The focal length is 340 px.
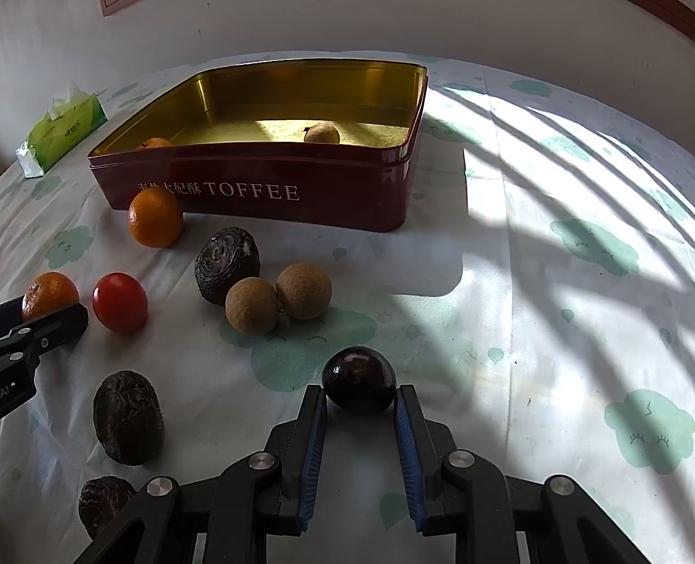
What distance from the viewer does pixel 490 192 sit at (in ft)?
0.678

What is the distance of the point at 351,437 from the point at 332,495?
23mm

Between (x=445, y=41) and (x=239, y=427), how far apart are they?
25.82 inches

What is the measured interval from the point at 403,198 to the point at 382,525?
0.152 metres

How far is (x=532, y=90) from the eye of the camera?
359mm

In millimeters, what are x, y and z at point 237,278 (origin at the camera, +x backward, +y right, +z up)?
(-148, -50, 2)

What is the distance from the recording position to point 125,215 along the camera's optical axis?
0.213 metres

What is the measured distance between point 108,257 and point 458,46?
24.54 inches

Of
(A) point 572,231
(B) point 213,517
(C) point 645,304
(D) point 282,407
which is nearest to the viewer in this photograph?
(B) point 213,517

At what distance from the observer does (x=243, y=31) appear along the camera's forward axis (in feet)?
1.832

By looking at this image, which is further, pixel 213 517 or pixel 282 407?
pixel 282 407

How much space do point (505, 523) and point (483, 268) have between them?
5.30 inches

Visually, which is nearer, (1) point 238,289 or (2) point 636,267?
(1) point 238,289

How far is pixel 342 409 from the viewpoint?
0.123 m

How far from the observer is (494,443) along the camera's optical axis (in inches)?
4.32

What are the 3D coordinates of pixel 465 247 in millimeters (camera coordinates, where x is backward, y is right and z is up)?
(-175, 63, 20)

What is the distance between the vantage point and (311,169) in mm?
161

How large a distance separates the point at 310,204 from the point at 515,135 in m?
0.217

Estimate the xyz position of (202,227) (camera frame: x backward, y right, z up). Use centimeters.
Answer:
(-19.4, -9.0, 3.5)

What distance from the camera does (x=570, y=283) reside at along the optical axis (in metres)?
0.157

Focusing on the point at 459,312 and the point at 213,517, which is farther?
the point at 459,312

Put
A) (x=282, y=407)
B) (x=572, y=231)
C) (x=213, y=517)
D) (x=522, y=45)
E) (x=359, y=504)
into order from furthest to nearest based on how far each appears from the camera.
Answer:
(x=522, y=45), (x=572, y=231), (x=282, y=407), (x=359, y=504), (x=213, y=517)

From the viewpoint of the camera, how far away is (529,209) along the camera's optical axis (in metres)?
0.196
